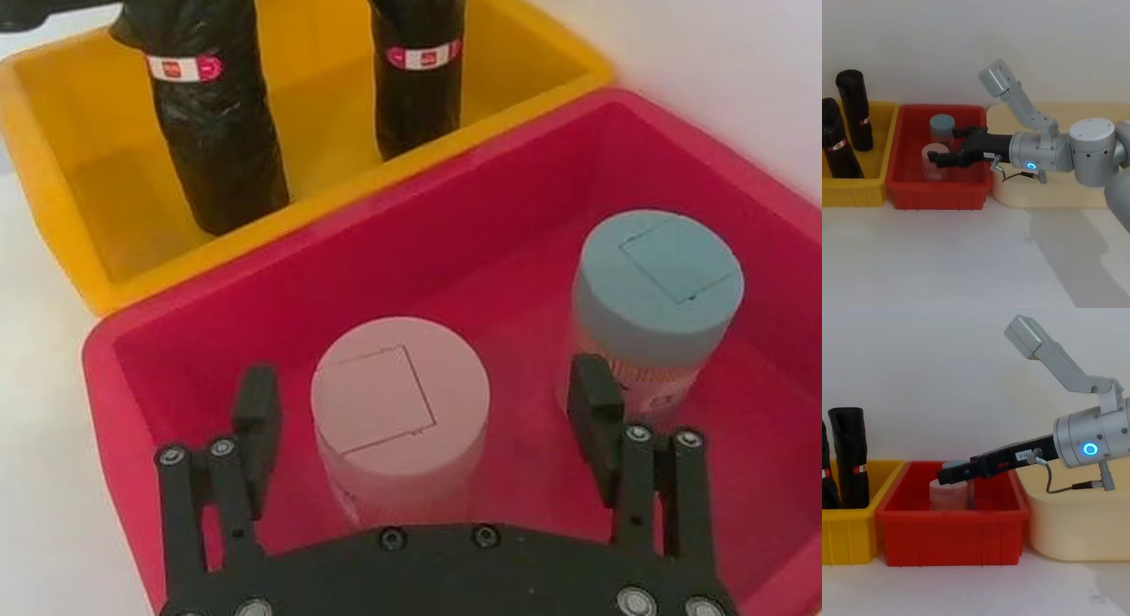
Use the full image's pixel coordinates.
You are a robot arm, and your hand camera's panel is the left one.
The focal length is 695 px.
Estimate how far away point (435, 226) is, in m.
0.272
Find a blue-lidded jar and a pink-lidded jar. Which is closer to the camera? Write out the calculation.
Blue-lidded jar: at (657, 289), depth ≈ 20.4 cm
Pink-lidded jar: at (398, 413), depth ≈ 18.1 cm
Depths: 18.1 < 20.4
Closer to the camera: pink-lidded jar
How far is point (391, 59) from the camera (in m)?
0.303
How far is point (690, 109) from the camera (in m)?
0.287
